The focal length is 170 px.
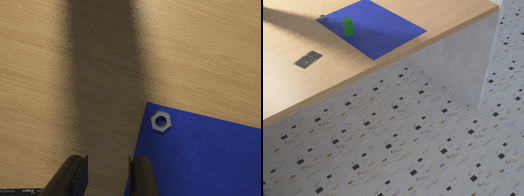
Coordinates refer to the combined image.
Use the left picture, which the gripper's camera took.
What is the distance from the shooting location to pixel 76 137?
25.9 centimetres

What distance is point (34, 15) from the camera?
24.1 cm

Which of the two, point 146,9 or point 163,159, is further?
point 163,159

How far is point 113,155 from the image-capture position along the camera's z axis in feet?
0.859

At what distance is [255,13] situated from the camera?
236 millimetres

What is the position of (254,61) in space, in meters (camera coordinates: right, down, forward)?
(0.174, -0.052, 0.243)

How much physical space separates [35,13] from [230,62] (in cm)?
28.1

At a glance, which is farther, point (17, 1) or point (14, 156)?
point (14, 156)

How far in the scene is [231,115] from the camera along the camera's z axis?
9.92 inches

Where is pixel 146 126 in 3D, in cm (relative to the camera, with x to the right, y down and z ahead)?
(2.3, 4.2, 25.4)

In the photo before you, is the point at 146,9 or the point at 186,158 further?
the point at 186,158

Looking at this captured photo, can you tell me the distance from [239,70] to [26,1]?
1.021 ft

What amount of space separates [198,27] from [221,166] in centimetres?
20.5

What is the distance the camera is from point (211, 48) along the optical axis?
242 millimetres

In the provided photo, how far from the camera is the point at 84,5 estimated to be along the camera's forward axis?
0.238 metres

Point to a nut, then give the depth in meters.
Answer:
(164, 124), 0.244 meters

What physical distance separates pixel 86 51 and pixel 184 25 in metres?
0.141

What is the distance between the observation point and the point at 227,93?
0.816ft
